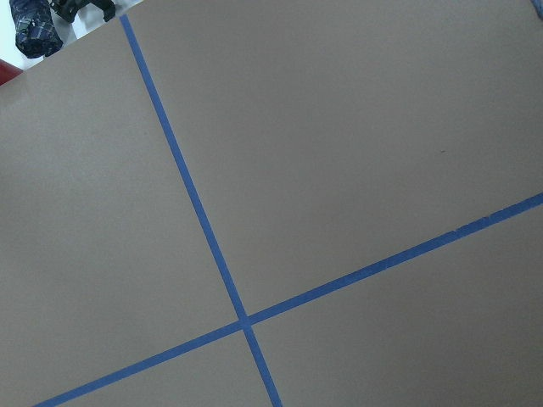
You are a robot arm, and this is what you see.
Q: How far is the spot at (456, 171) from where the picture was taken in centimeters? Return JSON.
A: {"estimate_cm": 39.2}
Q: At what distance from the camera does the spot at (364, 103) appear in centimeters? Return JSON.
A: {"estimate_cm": 41.6}
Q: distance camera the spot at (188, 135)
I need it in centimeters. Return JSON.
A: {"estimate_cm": 45.6}
